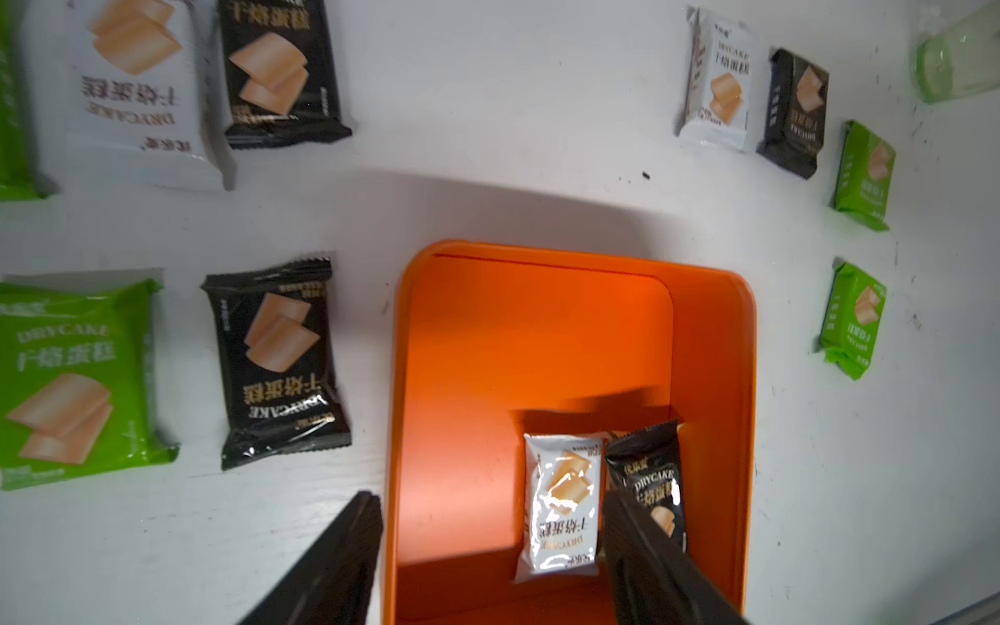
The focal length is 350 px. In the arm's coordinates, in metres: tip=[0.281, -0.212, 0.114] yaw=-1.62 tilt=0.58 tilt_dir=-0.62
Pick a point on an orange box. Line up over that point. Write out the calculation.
Orange box: pixel (525, 328)
Where the gripper would land: (433, 407)
Gap right in the image ≈ 0.055 m
Gap up in the image ≈ 0.040 m
Image right, in the arm's axes = (cos(yaw), sin(yaw)) = (cos(-1.62), sin(-1.62)) = (-0.049, -0.999)
Image up, in the arm's axes = (-sin(yaw), cos(yaw)) = (0.999, -0.049)
Move = gap right * image right + gap up * image up = 0.055 * (-0.049, -0.999) + 0.040 * (0.999, -0.049) = (0.037, -0.057) m
Goal = tip + move = (0.281, -0.212) + (0.037, -0.057) = (0.318, -0.269) m
Length of the move = sqrt(0.037^2 + (-0.057)^2) = 0.068 m
Lined up before moving (within 0.02 m)? 0.068 >= 0.02, so no
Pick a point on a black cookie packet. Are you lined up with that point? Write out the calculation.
Black cookie packet: pixel (276, 35)
Where the gripper would land: (433, 407)
Gap right in the image ≈ -0.071 m
Gap up in the image ≈ 0.164 m
Image right, in the arm's axes = (cos(yaw), sin(yaw)) = (cos(-1.62), sin(-1.62)) = (-0.049, -0.999)
Image up, in the arm's axes = (-sin(yaw), cos(yaw)) = (0.999, -0.049)
Move = gap right * image right + gap up * image up = -0.071 * (-0.049, -0.999) + 0.164 * (0.999, -0.049) = (0.167, 0.063) m
Goal = tip + move = (0.281, -0.212) + (0.167, 0.063) = (0.448, -0.149) m
Length of the move = sqrt(0.167^2 + 0.063^2) = 0.178 m
Lined up (within 0.02 m)? 0.178 >= 0.02, so no
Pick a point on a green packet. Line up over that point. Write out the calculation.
Green packet: pixel (81, 413)
Where the gripper would land: (433, 407)
Gap right in the image ≈ -0.138 m
Gap up in the image ≈ 0.013 m
Image right, in the arm's axes = (cos(yaw), sin(yaw)) = (cos(-1.62), sin(-1.62)) = (-0.049, -0.999)
Image up, in the arm's axes = (-sin(yaw), cos(yaw)) = (0.999, -0.049)
Move = gap right * image right + gap up * image up = -0.138 * (-0.049, -0.999) + 0.013 * (0.999, -0.049) = (0.020, 0.137) m
Goal = tip + move = (0.281, -0.212) + (0.020, 0.137) = (0.301, -0.075) m
Length of the move = sqrt(0.020^2 + 0.137^2) = 0.138 m
Lined up before moving (within 0.02 m)? 0.138 >= 0.02, so no
